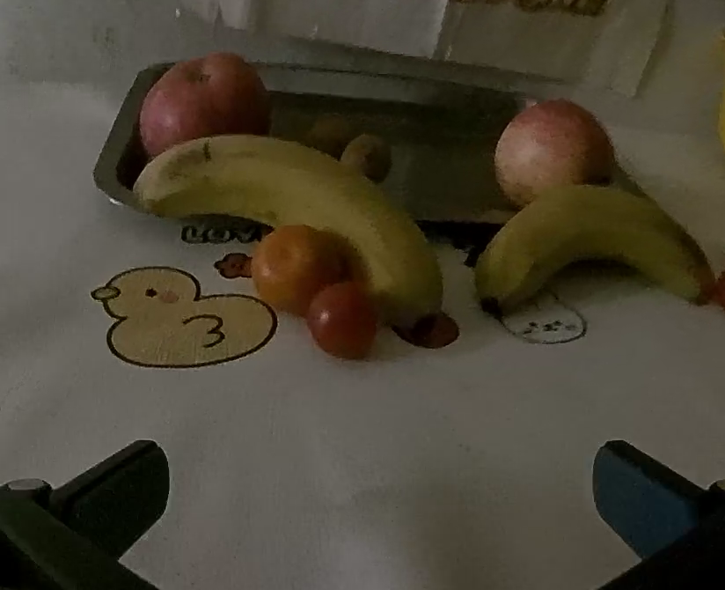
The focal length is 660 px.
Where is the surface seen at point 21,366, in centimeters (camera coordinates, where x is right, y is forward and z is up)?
(-12.0, 21.0, -2.5)

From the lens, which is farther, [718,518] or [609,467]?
[609,467]

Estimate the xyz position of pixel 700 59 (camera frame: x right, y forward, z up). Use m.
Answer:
(0.297, 0.502, 0.207)

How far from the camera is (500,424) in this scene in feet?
0.730

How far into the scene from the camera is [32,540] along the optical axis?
7.8cm

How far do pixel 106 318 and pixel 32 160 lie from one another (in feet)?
0.492

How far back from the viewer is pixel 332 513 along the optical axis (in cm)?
18.4

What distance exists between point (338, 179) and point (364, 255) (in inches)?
1.40

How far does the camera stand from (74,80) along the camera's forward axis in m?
0.431

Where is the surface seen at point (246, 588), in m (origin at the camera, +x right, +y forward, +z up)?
(-0.031, 0.160, -0.077)

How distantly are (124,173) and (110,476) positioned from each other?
231mm

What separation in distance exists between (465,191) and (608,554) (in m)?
0.232

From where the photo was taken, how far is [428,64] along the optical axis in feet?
1.535

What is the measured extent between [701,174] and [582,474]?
0.353 meters

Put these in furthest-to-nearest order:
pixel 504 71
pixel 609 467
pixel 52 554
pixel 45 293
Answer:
pixel 504 71 > pixel 45 293 > pixel 609 467 > pixel 52 554

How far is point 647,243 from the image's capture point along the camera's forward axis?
0.294 meters

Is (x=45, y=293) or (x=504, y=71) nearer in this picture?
(x=45, y=293)

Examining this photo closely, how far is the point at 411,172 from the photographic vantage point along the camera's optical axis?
0.378 metres

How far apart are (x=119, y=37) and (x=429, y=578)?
407mm

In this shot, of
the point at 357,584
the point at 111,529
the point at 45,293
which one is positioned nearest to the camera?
the point at 111,529

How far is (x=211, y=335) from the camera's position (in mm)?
239

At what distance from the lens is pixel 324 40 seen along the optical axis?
434 mm

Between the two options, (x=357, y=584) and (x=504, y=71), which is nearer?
(x=357, y=584)
